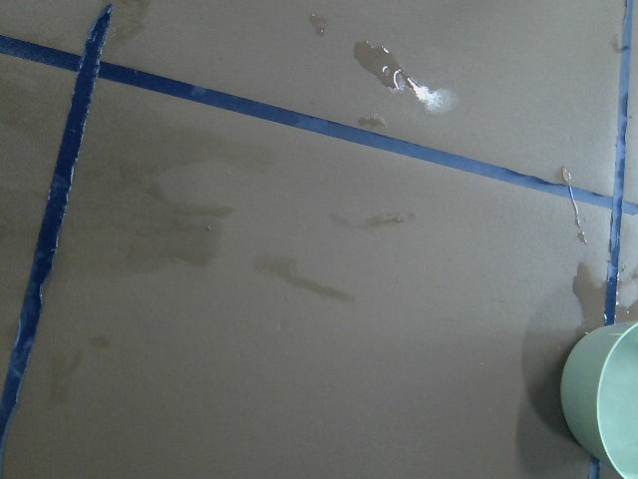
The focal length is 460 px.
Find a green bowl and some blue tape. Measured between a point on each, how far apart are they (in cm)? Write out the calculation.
Green bowl: at (599, 384), depth ≈ 30.1 cm
Blue tape: at (90, 62), depth ≈ 26.9 cm
Offset across the image ≈ 37.2 cm
Depth offset = 30.1 - 26.9 = 3.2 cm
Total distance = sqrt(offset across the image^2 + depth offset^2) = sqrt(37.2^2 + 3.2^2) = 37.3 cm
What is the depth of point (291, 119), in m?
0.300
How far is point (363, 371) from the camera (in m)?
0.302
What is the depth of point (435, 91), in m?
0.333
